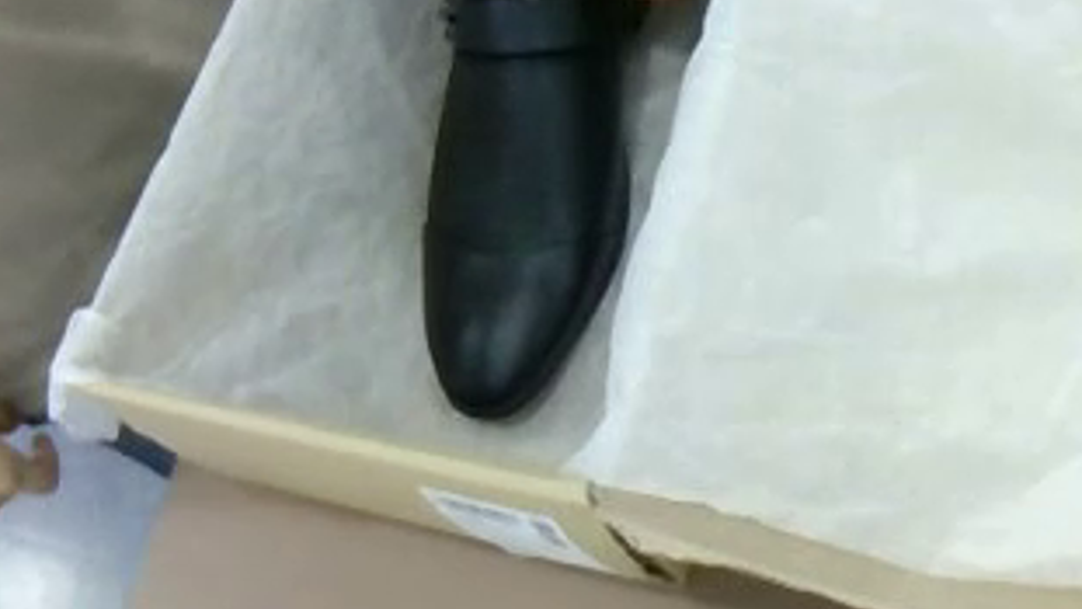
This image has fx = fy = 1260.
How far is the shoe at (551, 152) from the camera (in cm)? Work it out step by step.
Actual span ≈ 7.7 cm
Opposite edges: (437, 141), (624, 159)
Apparent span = √((624 − 437)² + (159 − 141)²) = 188 px
Distance from the camera = focal length × actual span ÷ apparent span = 1260 × 7.7 ÷ 188 = 51.6 cm
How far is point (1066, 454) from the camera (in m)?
0.412
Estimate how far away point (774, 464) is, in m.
0.381
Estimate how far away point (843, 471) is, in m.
0.388
